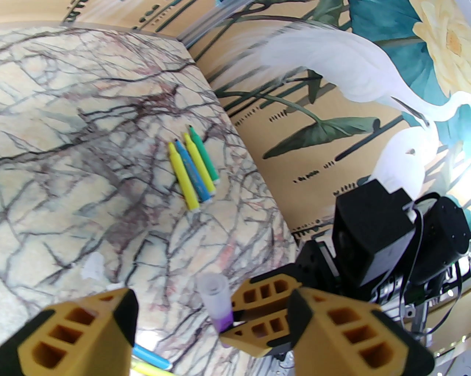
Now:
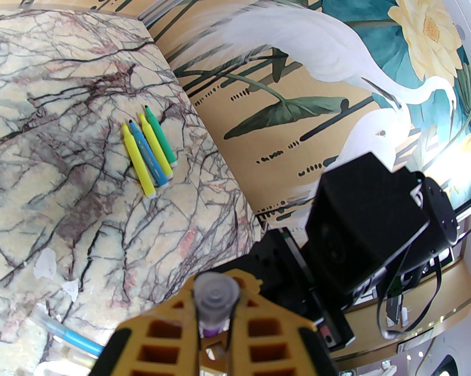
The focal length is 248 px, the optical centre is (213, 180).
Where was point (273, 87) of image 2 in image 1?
[309, 108]
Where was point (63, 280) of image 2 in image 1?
[108, 282]
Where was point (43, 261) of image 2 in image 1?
[91, 263]
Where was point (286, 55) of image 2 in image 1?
[320, 76]
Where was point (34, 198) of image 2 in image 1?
[85, 206]
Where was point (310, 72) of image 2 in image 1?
[343, 93]
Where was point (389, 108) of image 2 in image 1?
[418, 127]
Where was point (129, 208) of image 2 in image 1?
[174, 221]
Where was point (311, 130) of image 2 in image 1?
[345, 150]
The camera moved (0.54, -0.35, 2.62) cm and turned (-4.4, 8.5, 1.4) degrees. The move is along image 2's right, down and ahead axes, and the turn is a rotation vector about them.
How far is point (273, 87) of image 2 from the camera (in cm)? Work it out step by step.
In image 1: (309, 108)
Lens distortion: too large to triangulate
Depth ≈ 59.5 cm
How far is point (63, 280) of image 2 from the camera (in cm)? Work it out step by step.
In image 1: (108, 282)
Lens distortion: too large to triangulate
Depth ≈ 19.4 cm
